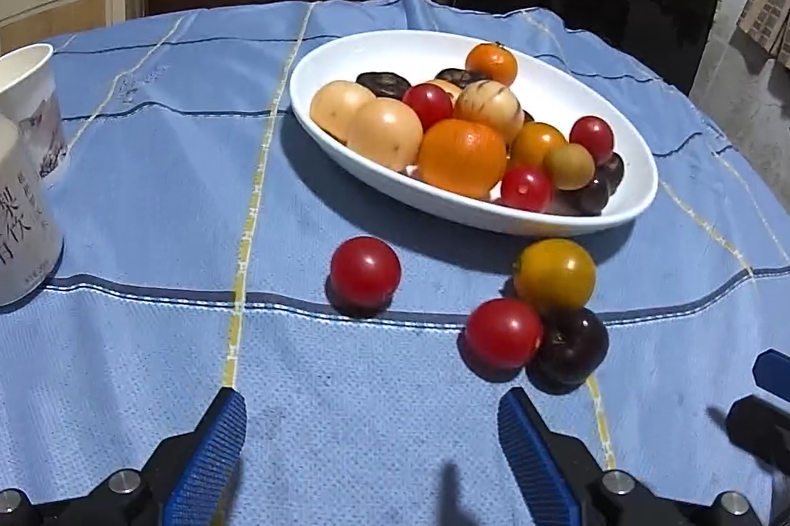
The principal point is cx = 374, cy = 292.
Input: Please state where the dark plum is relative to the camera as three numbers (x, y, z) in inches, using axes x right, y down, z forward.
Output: (3.2, 1.0, 6.3)
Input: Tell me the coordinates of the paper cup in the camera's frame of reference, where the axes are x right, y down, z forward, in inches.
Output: (-7.6, -4.2, 6.6)
